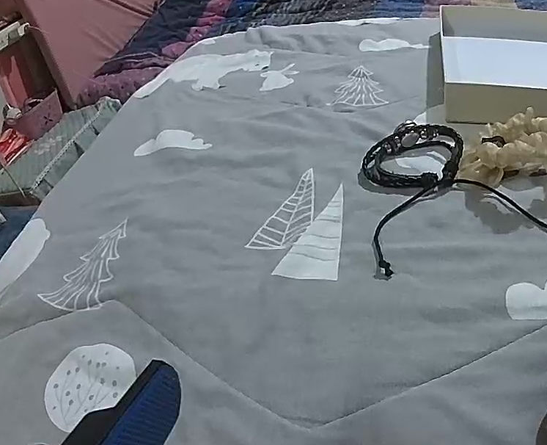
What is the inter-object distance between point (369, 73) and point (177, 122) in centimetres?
18.9

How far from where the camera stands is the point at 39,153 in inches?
48.03

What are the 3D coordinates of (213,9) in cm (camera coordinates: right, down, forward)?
(-25.3, -79.3, 157.4)

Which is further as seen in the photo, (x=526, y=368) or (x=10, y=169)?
(x=10, y=169)

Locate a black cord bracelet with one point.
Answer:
[411, 163]

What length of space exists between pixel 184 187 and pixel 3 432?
0.207 m

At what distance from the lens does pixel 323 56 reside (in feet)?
1.543

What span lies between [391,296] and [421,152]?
0.433ft

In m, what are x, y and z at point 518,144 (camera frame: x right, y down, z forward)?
(0.139, -0.047, 0.232)

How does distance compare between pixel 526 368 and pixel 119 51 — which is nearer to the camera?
pixel 526 368

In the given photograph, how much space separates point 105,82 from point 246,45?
102.3 centimetres

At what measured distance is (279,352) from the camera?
209mm

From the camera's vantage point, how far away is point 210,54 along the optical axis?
56.3 cm

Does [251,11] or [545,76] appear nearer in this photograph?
[545,76]

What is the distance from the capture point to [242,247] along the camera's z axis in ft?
0.875

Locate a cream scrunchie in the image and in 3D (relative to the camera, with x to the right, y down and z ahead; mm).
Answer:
(525, 148), at (143, -44, 229)

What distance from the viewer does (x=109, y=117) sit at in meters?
1.336

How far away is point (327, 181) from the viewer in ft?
0.981

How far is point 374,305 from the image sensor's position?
0.708 ft
